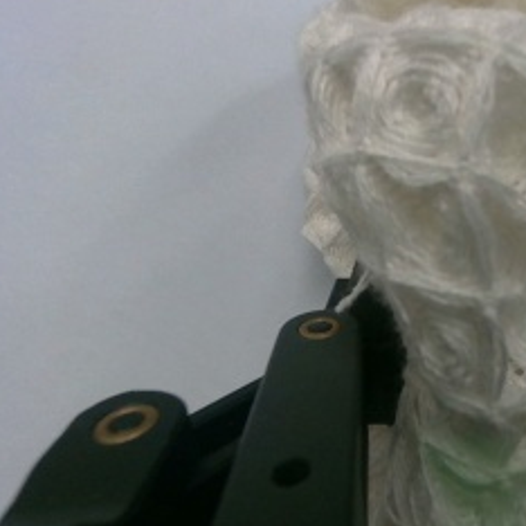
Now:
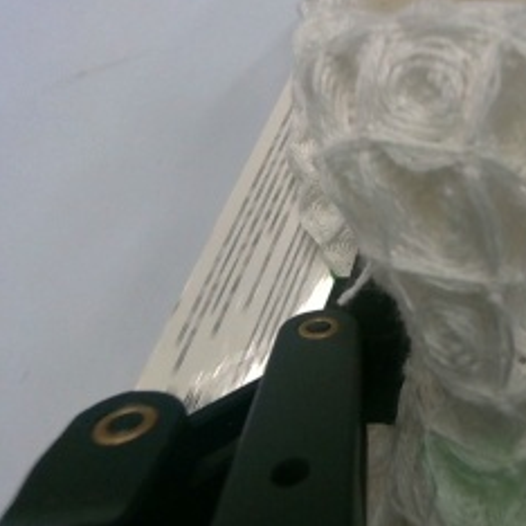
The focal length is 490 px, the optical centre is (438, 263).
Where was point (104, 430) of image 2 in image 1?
on the gripper
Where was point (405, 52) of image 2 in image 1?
moved
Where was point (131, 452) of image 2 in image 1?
on the gripper
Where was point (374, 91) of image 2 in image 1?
moved
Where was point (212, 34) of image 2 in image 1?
out of view
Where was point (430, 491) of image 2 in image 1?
moved
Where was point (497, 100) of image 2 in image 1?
moved
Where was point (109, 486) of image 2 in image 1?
on the gripper
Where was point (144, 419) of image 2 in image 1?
on the gripper
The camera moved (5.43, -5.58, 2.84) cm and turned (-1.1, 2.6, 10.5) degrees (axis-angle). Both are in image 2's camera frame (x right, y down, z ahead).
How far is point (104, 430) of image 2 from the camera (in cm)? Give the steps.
In image 1: it moves with the camera, so can't triangulate
Estimated depth: about 5.8 cm
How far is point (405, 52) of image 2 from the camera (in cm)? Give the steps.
In image 1: it moved, so can't triangulate
Estimated depth: about 6.6 cm
